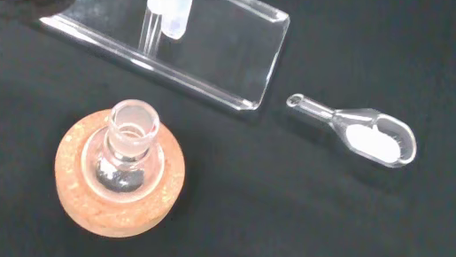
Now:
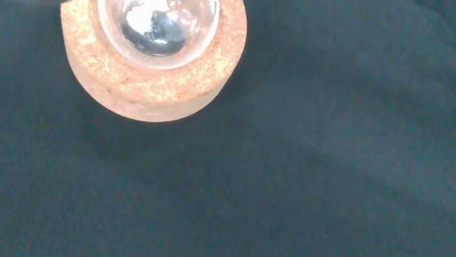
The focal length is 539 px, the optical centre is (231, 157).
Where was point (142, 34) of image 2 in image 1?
[111, 179]
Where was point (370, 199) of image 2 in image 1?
out of view
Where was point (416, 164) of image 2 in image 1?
out of view
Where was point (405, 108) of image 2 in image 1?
[305, 220]
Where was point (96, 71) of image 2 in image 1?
[78, 207]
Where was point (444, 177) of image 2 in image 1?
out of view
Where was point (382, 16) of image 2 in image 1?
[287, 153]
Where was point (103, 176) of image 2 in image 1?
out of view
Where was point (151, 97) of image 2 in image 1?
[117, 223]
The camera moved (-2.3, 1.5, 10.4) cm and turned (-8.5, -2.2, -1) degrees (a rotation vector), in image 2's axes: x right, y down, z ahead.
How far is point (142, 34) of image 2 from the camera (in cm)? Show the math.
In image 1: (111, 179)
Lens distortion: small
Corrected for the turn = (111, 179) rotated by (8.5, 2.2, 1) degrees = (132, 97)
Shift in y = 97 - 34 = 63 px
Pixels from centre = 97 - 157 = -60 px
Depth = (focal length · move down - pixels from centre · move ahead) / shift = (539 · 1.5 - (-60) · 10.4) / 63 = (808.5 - (-624)) / 63 = 1432.5 / 63 = 22.7 cm
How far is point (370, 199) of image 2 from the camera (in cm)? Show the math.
In image 1: out of view, so can't triangulate
Depth by eye ≈ 26.9 cm
